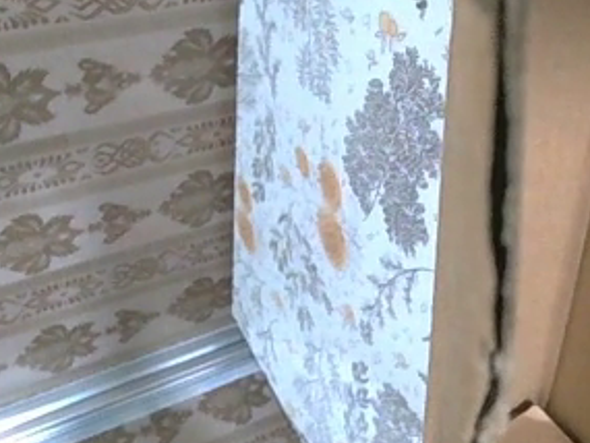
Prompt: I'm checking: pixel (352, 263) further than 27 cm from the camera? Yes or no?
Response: yes

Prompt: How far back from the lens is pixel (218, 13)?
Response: 58.7 cm

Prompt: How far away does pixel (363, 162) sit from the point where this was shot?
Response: 46.0 cm

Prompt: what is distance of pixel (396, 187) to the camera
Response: 43.1 cm

